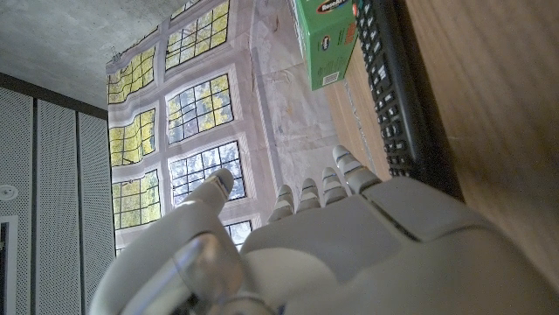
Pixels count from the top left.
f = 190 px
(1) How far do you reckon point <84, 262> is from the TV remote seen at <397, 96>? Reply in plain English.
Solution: As the crow flies, point <84, 262> to the TV remote seen at <397, 96> is 162.6 cm.
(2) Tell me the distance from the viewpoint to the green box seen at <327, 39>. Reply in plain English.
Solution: The distance between the lens and the green box seen at <327, 39> is 20.1 cm.
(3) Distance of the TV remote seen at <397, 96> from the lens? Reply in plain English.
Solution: From where the picture was taken, the TV remote seen at <397, 96> is about 12.1 cm away.
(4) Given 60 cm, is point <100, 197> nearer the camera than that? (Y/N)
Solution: N
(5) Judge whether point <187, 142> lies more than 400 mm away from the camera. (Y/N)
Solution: Y
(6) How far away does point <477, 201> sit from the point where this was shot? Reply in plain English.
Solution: The camera sees point <477, 201> at a depth of 10.6 cm.
